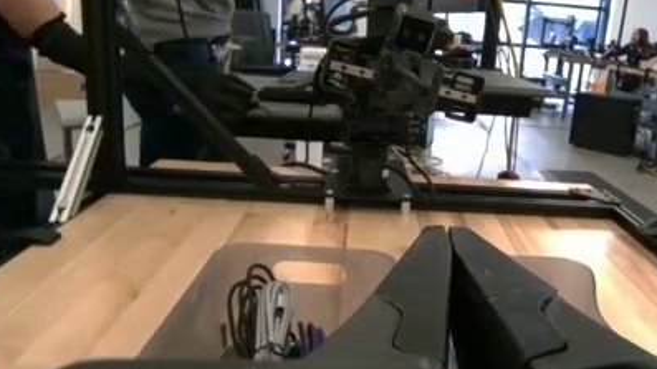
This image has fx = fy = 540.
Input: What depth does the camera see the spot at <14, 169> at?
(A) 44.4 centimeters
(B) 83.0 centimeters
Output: B
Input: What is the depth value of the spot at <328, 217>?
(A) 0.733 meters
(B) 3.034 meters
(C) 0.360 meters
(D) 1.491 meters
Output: A
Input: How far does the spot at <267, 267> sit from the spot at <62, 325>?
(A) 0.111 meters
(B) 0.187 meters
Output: B
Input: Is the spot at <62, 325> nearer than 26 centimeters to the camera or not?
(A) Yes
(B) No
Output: B
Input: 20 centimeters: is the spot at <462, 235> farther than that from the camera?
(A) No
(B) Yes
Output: A
